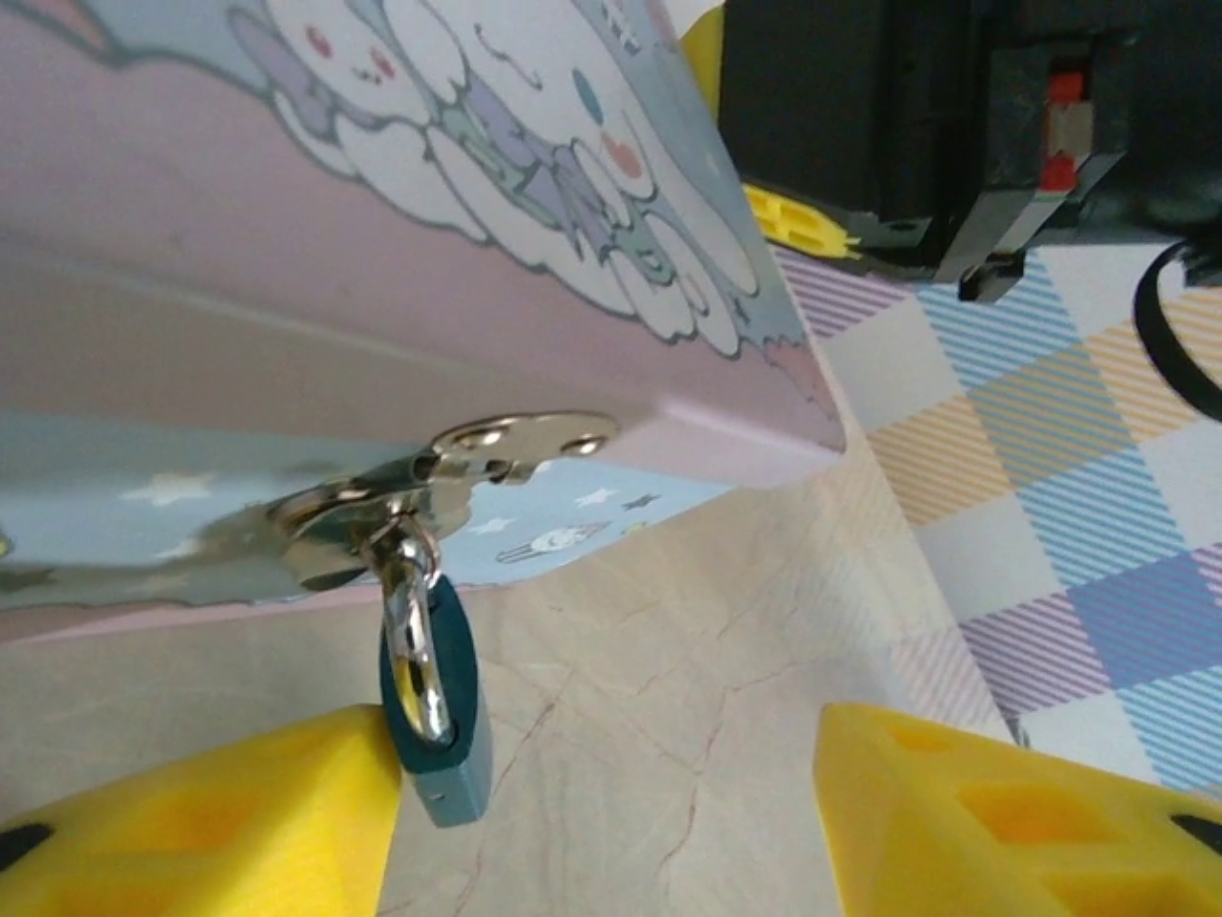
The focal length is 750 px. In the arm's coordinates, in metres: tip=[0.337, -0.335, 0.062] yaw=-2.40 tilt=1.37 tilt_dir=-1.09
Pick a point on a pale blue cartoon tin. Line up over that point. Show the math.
Pale blue cartoon tin: pixel (382, 211)
Spot straight below the gripper: (375, 823)
Gap right in the picture ≈ -0.062 m
Gap up in the picture ≈ 0.012 m
Picture right, in the arm's axes = (cos(yaw), sin(yaw)) = (cos(-2.40), sin(-2.40)) = (-0.737, -0.675)
Picture up, in the arm's axes = (-sin(yaw), cos(yaw)) = (0.675, -0.737)
Move = gap right × picture right + gap up × picture up = -0.062 × (-0.737, -0.675) + 0.012 × (0.675, -0.737) = (0.054, 0.033) m
Target = tip + move = (0.337, -0.335) + (0.054, 0.033) = (0.391, -0.302) m
Distance to move = √(0.054² + 0.033²) = 0.063 m
Lined up before moving (within 0.02 m)? 0.063 ≥ 0.02, so no
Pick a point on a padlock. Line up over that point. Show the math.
Padlock: pixel (432, 692)
Spot straight below the gripper: (375, 823)
Gap right in the picture ≈ -0.026 m, ignoring height (the point only appears right of the landing spot because of the viewpoint)
Gap up in the picture ≈ -0.002 m
Picture right, in the arm's axes = (cos(yaw), sin(yaw)) = (cos(-2.40), sin(-2.40)) = (-0.737, -0.675)
Picture up, in the arm's axes = (-sin(yaw), cos(yaw)) = (0.675, -0.737)
Move = gap right × picture right + gap up × picture up = -0.026 × (-0.737, -0.675) + (-0.002) × (0.675, -0.737) = (0.018, 0.019) m
Target = tip + move = (0.337, -0.335) + (0.018, 0.019) = (0.355, -0.316) m
Distance to move = √(0.018² + 0.019²) = 0.026 m
Lined up before moving (within 0.02 m)? 0.026 ≥ 0.02, so no
